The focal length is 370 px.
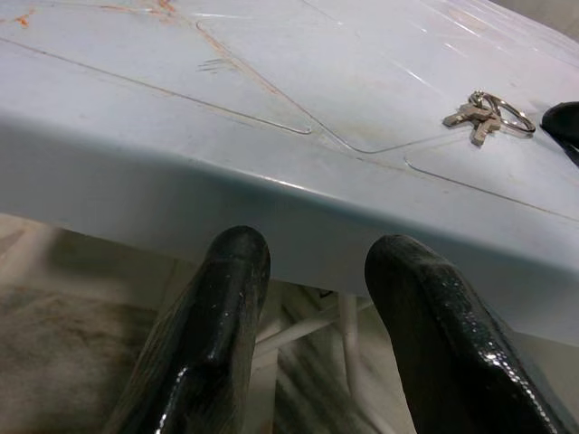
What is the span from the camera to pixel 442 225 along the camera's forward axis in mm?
121

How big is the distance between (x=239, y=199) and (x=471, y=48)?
31.0cm

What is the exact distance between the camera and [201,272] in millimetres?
78

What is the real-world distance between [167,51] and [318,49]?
0.283 ft

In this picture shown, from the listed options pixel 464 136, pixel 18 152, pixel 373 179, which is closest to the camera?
pixel 18 152

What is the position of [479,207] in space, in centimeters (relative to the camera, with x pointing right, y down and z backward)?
(6.9, -0.4, -13.7)

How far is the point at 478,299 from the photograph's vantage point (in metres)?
0.068

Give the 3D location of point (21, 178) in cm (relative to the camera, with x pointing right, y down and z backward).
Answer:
(-7.7, -1.2, -10.3)

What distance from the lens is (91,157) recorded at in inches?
3.93

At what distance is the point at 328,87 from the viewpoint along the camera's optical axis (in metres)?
0.165

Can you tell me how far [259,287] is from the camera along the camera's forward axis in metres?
0.090

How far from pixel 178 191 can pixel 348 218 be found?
52 mm

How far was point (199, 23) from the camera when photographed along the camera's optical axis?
0.546 ft

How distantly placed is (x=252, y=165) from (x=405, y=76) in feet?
0.471

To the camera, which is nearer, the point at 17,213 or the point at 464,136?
the point at 17,213

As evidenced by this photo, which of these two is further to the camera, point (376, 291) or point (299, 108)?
point (299, 108)

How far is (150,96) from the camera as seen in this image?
11.6cm

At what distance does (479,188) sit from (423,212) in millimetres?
40

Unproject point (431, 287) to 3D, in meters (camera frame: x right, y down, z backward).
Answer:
(0.026, 0.013, -0.069)

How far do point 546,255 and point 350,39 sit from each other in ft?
0.534

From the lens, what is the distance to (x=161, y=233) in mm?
117

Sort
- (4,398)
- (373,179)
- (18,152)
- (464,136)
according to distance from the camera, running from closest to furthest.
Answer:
(18,152) < (373,179) < (464,136) < (4,398)

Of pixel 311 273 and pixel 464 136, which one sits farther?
pixel 464 136
